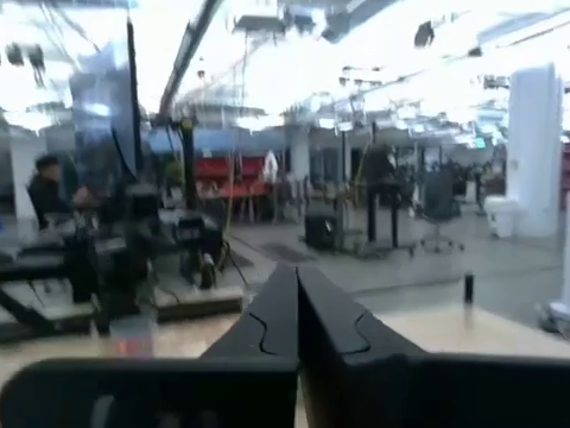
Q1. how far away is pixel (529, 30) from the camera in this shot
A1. Depth: 204.4 in.

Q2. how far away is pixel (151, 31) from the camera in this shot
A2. Depth: 173.2 in.

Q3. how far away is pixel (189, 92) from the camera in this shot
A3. Depth: 195.6 in.

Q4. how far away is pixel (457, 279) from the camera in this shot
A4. Depth: 156.8 in.

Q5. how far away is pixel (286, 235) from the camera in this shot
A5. Depth: 213.2 in.

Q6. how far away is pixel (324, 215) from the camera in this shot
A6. Depth: 206.5 in.

